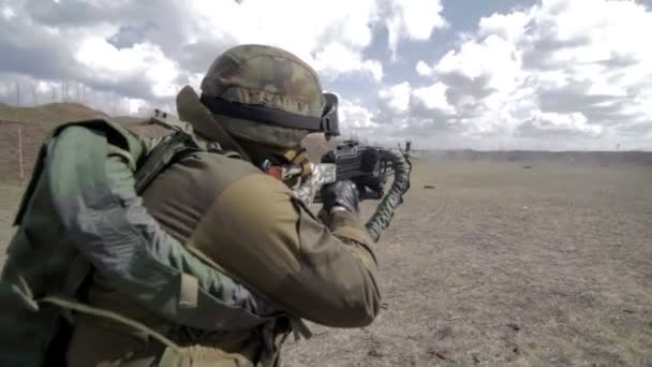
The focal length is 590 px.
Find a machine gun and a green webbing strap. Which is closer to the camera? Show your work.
Machine gun: pixel (364, 177), depth ≈ 187.1 cm
Green webbing strap: pixel (83, 308), depth ≈ 95.8 cm
Comparison: 95.8 < 187.1
Closer: green webbing strap
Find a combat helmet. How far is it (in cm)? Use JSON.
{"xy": [267, 97], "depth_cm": 119.2}
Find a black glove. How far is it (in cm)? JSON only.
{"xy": [341, 196], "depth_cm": 139.1}
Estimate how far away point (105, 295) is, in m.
0.988
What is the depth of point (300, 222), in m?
1.016
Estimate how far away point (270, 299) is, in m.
1.036
